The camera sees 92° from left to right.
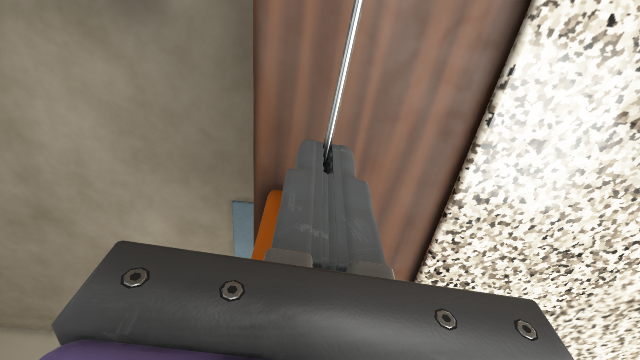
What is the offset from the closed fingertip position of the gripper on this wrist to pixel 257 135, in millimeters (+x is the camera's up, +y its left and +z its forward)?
(27, 48, 78)

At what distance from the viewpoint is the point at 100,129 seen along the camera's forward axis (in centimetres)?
103.2

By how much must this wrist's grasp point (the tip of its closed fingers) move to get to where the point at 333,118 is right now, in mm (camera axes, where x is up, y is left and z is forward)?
(21, -5, -16)

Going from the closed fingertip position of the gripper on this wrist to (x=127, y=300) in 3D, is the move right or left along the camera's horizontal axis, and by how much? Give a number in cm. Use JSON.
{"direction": "left", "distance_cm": 3.4}

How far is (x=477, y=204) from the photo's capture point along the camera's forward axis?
245mm

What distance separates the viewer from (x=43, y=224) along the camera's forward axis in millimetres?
1262

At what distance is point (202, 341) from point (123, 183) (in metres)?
1.308

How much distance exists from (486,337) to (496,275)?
0.885 feet

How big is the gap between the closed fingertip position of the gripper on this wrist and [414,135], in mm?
105

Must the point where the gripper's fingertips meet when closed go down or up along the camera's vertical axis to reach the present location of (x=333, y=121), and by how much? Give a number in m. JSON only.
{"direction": "up", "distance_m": 0.020}

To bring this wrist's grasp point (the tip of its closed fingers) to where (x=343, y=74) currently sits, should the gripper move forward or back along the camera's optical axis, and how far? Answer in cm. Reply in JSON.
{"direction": "back", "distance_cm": 2.5}

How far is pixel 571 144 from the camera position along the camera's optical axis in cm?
21.6

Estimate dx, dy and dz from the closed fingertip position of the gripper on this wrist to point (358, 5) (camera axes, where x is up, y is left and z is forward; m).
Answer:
(0.060, -0.014, -0.037)

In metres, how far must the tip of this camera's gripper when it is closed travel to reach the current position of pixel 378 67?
0.092

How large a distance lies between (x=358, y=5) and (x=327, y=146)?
0.191 feet

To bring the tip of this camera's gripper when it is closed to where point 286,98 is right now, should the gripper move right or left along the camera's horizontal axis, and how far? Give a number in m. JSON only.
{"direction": "left", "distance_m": 0.024}

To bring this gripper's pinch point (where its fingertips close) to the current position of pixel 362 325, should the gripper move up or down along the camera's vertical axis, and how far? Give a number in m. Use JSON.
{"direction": "down", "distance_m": 0.034}

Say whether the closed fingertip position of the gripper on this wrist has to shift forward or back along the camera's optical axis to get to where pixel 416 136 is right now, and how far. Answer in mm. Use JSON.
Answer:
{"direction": "forward", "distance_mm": 75}

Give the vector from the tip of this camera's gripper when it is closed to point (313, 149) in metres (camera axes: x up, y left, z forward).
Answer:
(0.007, 0.004, -0.018)

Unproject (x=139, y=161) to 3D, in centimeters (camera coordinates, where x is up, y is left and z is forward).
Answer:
(6.6, 64.0, 109.6)
